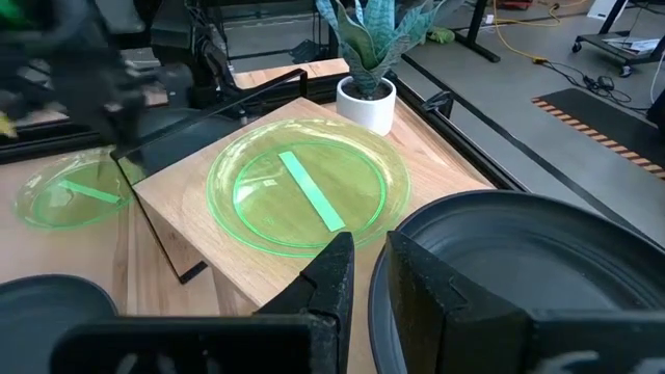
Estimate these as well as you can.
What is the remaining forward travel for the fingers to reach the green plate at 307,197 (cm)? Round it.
15 cm or so.

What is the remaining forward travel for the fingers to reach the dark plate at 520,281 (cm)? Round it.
7 cm or so.

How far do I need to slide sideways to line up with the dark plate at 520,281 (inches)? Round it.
It's 4 in right.

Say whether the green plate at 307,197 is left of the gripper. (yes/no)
yes

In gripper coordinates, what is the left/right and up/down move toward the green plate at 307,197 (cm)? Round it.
Move the gripper 4 cm left and 4 cm down.

